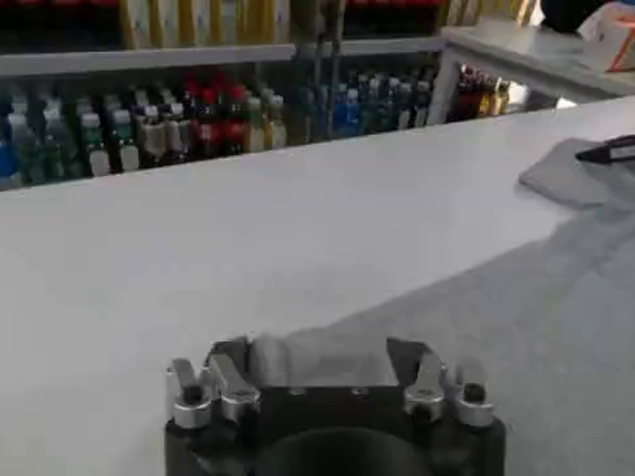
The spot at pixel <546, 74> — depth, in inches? Approx. 39.1 in
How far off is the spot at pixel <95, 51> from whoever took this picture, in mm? Approx. 924 mm
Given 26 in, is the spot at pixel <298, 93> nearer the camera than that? No
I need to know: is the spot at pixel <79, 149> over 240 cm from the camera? No
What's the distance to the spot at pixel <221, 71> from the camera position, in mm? Approx. 1243 mm
